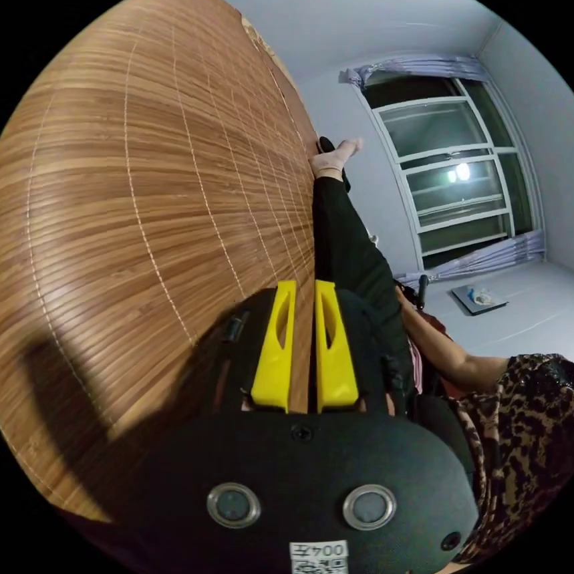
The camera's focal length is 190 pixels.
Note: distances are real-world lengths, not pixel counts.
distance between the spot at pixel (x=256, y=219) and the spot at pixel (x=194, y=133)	0.15 m
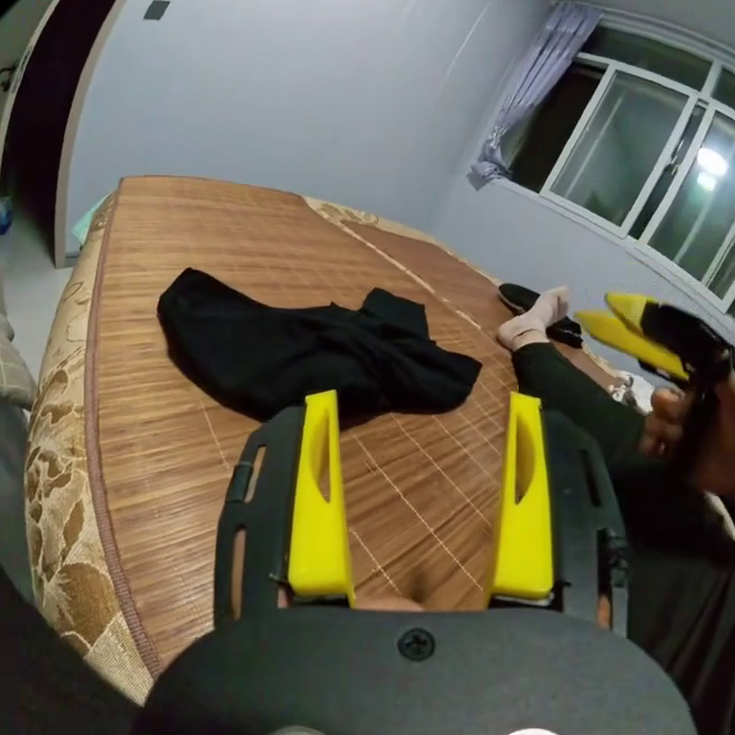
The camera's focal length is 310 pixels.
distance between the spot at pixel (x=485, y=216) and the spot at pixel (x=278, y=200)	2.15 m
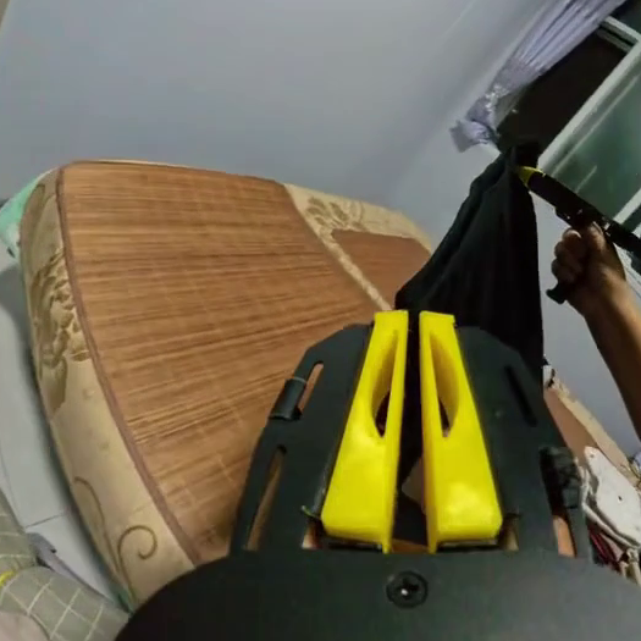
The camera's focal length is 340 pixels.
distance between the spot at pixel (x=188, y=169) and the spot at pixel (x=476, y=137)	2.49 m
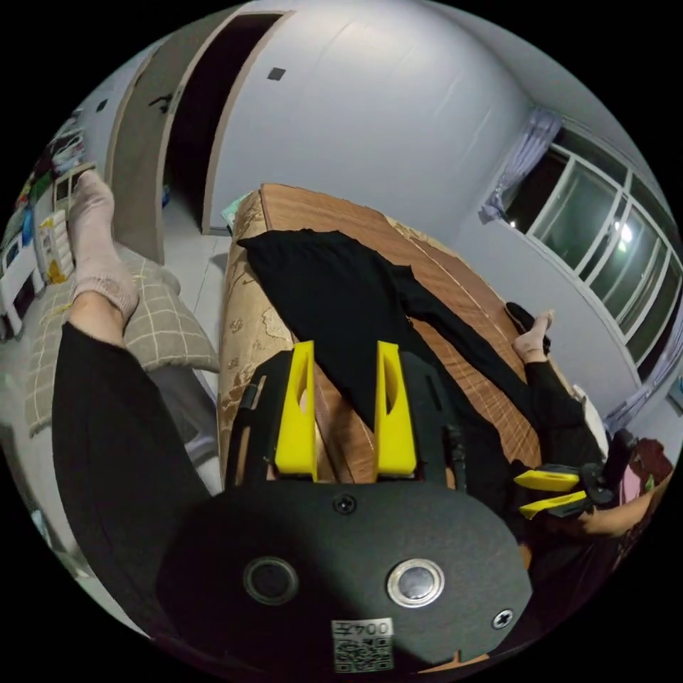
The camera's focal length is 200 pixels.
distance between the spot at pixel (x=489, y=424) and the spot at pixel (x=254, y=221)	0.89 m
